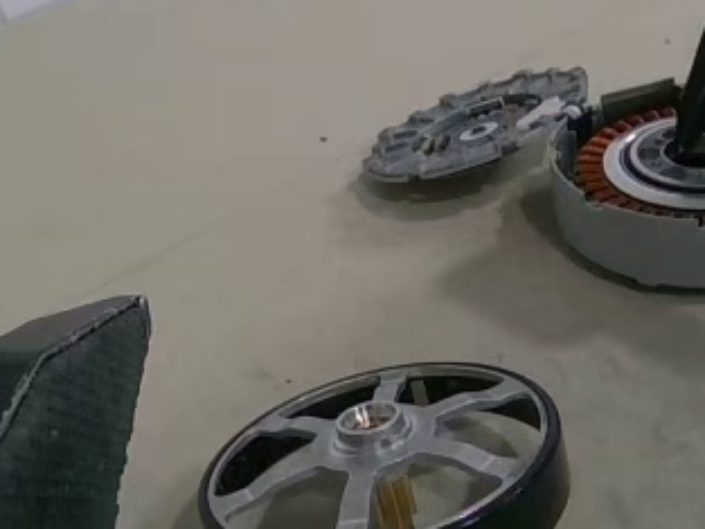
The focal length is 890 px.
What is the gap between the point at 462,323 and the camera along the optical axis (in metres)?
0.245

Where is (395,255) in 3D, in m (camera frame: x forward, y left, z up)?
(0.281, -0.014, 0.003)

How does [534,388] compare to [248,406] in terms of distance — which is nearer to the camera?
[534,388]

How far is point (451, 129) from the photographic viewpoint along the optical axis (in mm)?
318

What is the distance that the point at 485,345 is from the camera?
0.769ft

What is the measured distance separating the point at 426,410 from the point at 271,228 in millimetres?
138

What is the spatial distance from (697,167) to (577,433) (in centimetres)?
9.7

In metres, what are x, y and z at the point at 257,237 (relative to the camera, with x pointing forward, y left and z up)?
(0.308, 0.033, 0.009)

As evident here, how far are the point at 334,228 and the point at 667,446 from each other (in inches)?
5.64

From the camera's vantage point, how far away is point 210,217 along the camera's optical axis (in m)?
0.327

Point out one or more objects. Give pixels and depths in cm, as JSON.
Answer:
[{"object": "spoked rotor", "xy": [386, 487], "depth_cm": 16.9}]

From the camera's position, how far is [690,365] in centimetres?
21.2

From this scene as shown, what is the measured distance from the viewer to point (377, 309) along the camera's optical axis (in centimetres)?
25.9

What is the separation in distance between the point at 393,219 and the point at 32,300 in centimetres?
12.7

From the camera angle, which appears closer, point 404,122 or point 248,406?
point 248,406

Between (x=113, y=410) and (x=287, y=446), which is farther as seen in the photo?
(x=287, y=446)

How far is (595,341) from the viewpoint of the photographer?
0.747 feet

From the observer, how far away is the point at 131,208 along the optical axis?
0.345 m
